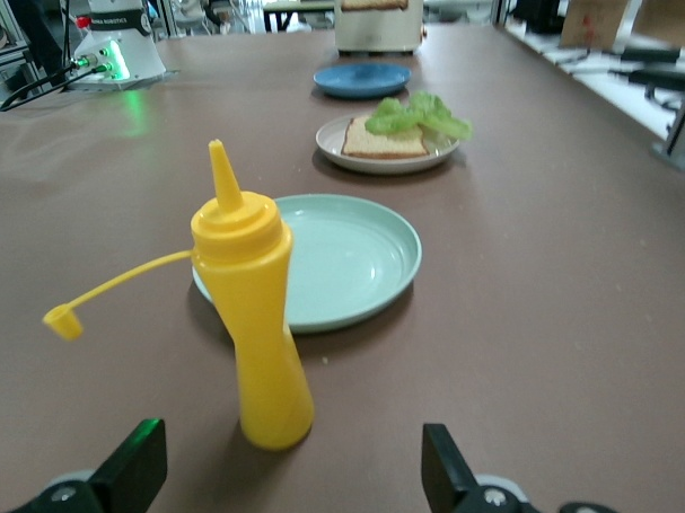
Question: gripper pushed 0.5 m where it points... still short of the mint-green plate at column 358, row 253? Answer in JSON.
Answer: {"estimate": false}

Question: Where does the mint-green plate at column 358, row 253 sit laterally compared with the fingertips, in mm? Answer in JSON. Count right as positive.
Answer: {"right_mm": 43}

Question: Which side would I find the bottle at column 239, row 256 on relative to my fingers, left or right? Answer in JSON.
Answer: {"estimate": "left"}

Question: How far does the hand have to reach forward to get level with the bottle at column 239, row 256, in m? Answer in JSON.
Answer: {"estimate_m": 0.007}

